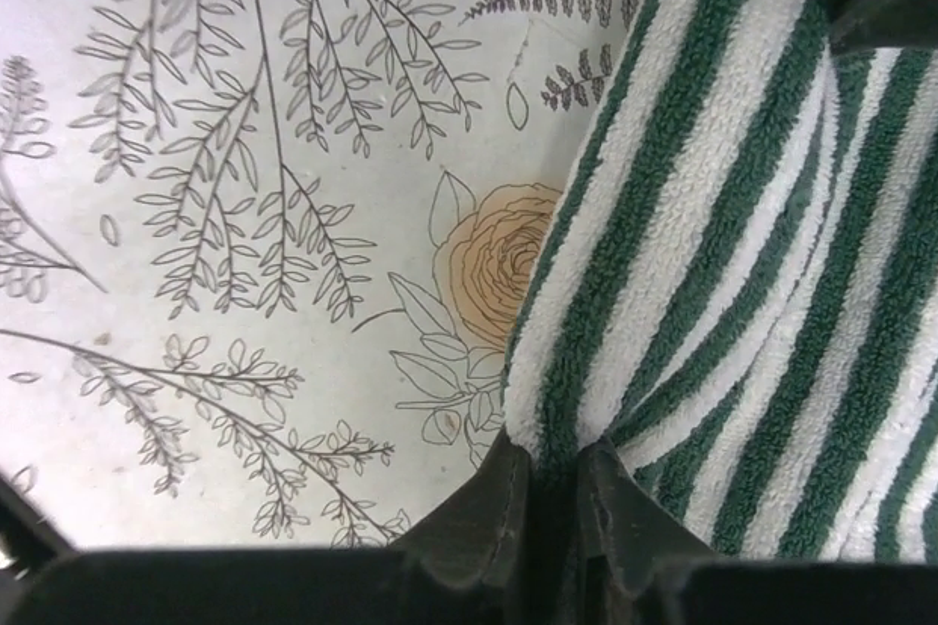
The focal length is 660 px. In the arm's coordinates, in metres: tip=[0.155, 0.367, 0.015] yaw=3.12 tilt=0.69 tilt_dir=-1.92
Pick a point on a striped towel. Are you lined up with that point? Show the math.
Striped towel: at (857, 317)
Where the gripper would land if lowered straight down: (542, 419)
Gap right in the image ≈ 0.068 m
Gap up in the image ≈ 0.026 m
Image right, in the arm's axes = (cos(yaw), sin(yaw)) = (cos(3.12), sin(3.12)) = (-1.000, 0.022)
Image up, in the arm's axes = (-sin(yaw), cos(yaw)) = (-0.022, -1.000)
Move = gap right × image right + gap up × image up = 0.068 × (-1.000, 0.022) + 0.026 × (-0.022, -1.000) = (-0.069, -0.025) m
Goal = tip + move = (0.155, 0.367) + (-0.069, -0.025) = (0.086, 0.342) m
Distance to move = √((-0.069)² + (-0.025)²) = 0.073 m
Lined up (within 0.02 m)? 0.073 ≥ 0.02, so no
